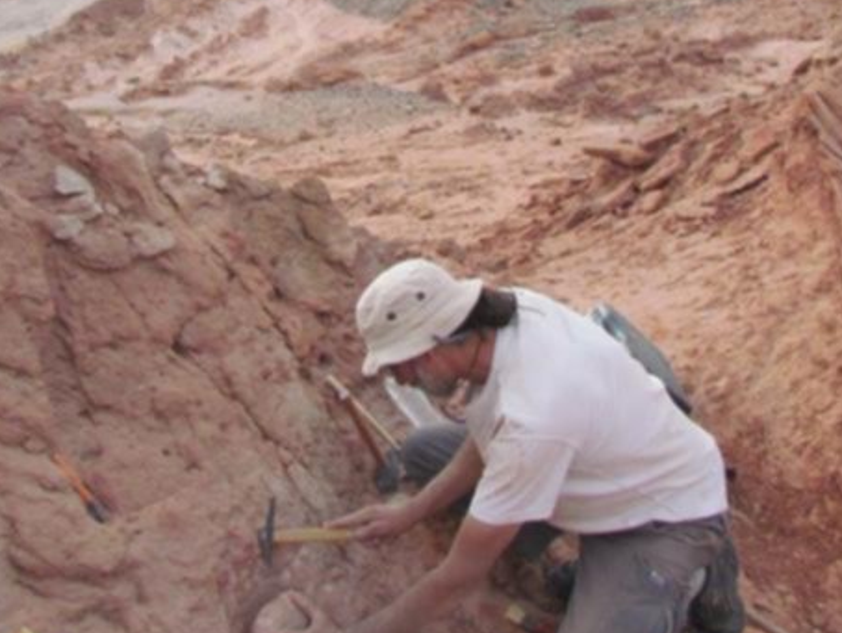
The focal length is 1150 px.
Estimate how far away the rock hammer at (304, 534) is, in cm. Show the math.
Opposite edges: (258, 536), (351, 536)
Real size across the view ≈ 21.9 cm
Size in pixels = 351 − 258 = 93 px
Depth = focal length × real size / size in pixels = 1150 × 21.9 / 93 = 270.8 cm
